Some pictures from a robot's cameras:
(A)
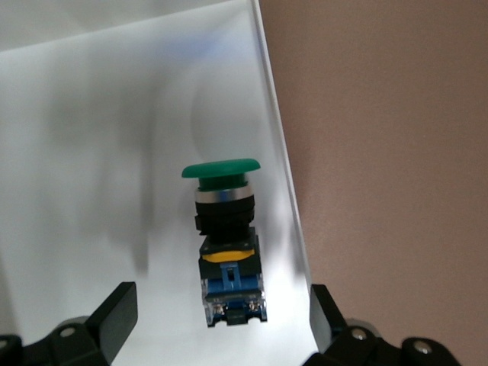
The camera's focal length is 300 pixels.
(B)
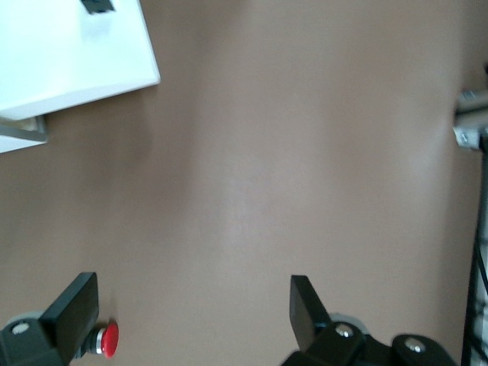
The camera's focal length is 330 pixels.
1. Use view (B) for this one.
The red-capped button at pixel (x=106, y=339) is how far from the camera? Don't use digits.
forty-one centimetres
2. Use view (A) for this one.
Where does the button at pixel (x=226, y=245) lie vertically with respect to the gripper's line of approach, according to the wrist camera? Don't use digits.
three centimetres up
